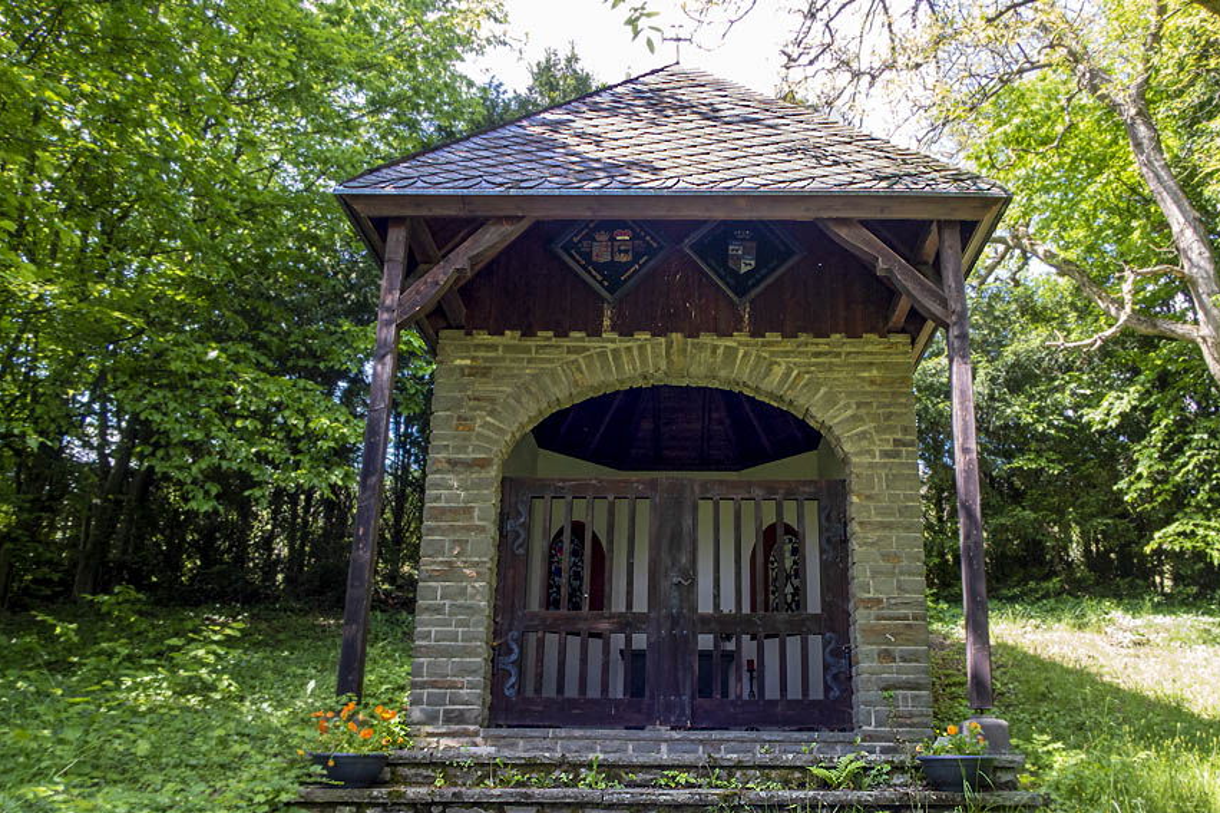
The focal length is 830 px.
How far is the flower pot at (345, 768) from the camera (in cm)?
420.7
